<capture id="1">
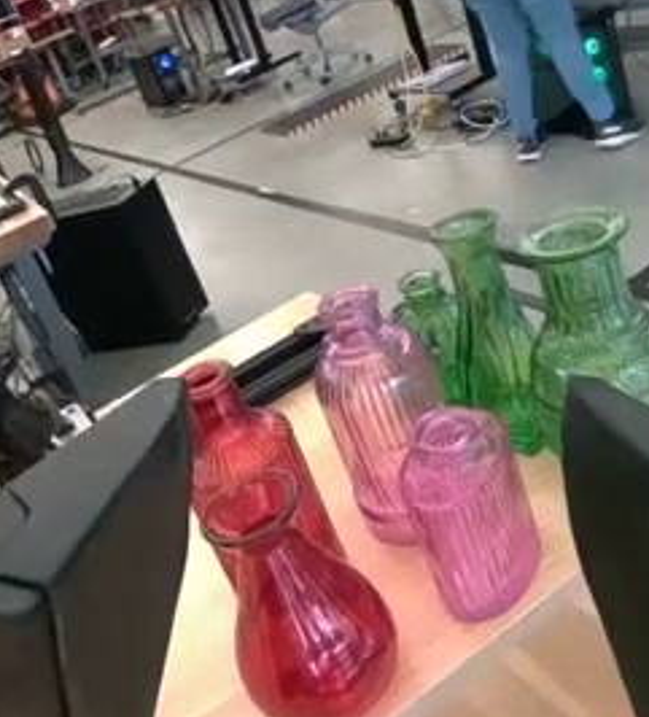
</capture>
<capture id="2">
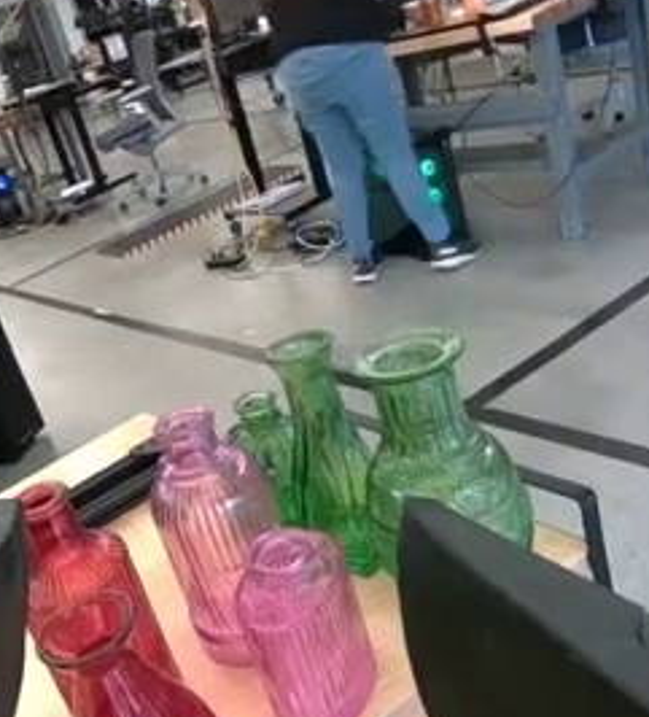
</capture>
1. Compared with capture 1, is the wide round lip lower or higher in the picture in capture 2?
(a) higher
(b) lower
b
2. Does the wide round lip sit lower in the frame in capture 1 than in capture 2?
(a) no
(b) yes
a
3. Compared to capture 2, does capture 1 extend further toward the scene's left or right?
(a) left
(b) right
a
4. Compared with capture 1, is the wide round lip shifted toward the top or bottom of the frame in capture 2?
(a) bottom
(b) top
a
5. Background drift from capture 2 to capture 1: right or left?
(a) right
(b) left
a
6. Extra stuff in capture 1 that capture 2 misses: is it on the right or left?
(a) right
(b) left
b
